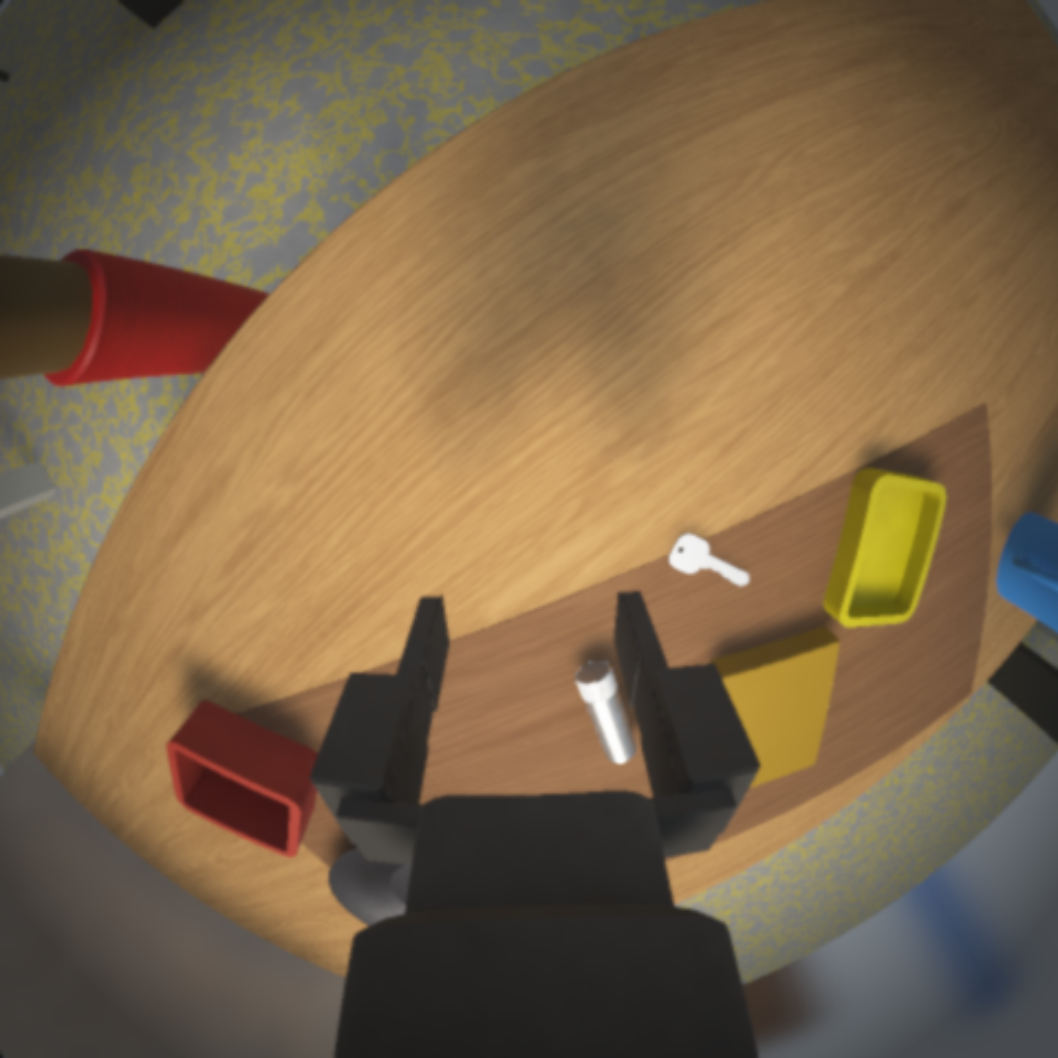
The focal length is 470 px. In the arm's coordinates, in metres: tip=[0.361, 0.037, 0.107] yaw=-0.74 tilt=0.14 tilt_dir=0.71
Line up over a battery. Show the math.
Battery: at (607, 710)
Where the gripper would land: (527, 546)
Offset right in the image ≈ 0.043 m
Offset up in the image ≈ -0.093 m
Image right, in the arm's axes = (cos(yaw), sin(yaw)) = (cos(-0.74), sin(-0.74)) = (0.738, -0.674)
Image up, in the arm's axes = (-sin(yaw), cos(yaw)) = (0.674, 0.738)
Move = offset right × image right + offset up × image up = 0.043 × (0.738, -0.674) + (-0.093) × (0.674, 0.738) = (-0.031, -0.098) m
Target = tip + move = (0.361, 0.037) + (-0.031, -0.098) = (0.330, -0.061) m
Distance to move = √((-0.031)² + (-0.098)²) = 0.103 m
Lined up before the move (within 0.02 m)? 0.103 ≥ 0.02, so no
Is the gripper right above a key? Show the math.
Key: at (699, 558)
Where the gripper would land: (527, 546)
Offset right in the image ≈ 0.094 m
Offset up in the image ≈ -0.009 m
Image right, in the arm's axes = (cos(yaw), sin(yaw)) = (cos(-0.74), sin(-0.74)) = (0.738, -0.674)
Image up, in the arm's axes = (-sin(yaw), cos(yaw)) = (0.674, 0.738)
Move = offset right × image right + offset up × image up = 0.094 × (0.738, -0.674) + (-0.009) × (0.674, 0.738) = (0.063, -0.070) m
Target = tip + move = (0.361, 0.037) + (0.063, -0.070) = (0.424, -0.033) m
Distance to move = √(0.063² + (-0.070)²) = 0.094 m
Lined up (within 0.02 m)? 0.094 ≥ 0.02, so no
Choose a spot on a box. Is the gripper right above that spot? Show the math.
Box: at (783, 697)
Where the gripper would land: (527, 546)
Offset right in the image ≈ 0.161 m
Offset up in the image ≈ -0.102 m
Image right, in the arm's axes = (cos(yaw), sin(yaw)) = (cos(-0.74), sin(-0.74)) = (0.738, -0.674)
Image up, in the arm's axes = (-sin(yaw), cos(yaw)) = (0.674, 0.738)
Move = offset right × image right + offset up × image up = 0.161 × (0.738, -0.674) + (-0.102) × (0.674, 0.738) = (0.050, -0.184) m
Target = tip + move = (0.361, 0.037) + (0.050, -0.184) = (0.411, -0.147) m
Distance to move = √(0.050² + (-0.184)²) = 0.191 m
Lined up (within 0.02 m)? 0.191 ≥ 0.02, so no
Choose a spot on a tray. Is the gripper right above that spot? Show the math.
Tray: at (247, 763)
Where the gripper would land: (527, 546)
Offset right in the image ≈ -0.190 m
Offset up in the image ≈ -0.136 m
Image right, in the arm's axes = (cos(yaw), sin(yaw)) = (cos(-0.74), sin(-0.74)) = (0.738, -0.674)
Image up, in the arm's axes = (-sin(yaw), cos(yaw)) = (0.674, 0.738)
Move = offset right × image right + offset up × image up = -0.190 × (0.738, -0.674) + (-0.136) × (0.674, 0.738) = (-0.232, 0.028) m
Target = tip + move = (0.361, 0.037) + (-0.232, 0.028) = (0.129, 0.065) m
Distance to move = √((-0.232)² + 0.028²) = 0.234 m
Lined up (within 0.02 m)? 0.234 ≥ 0.02, so no
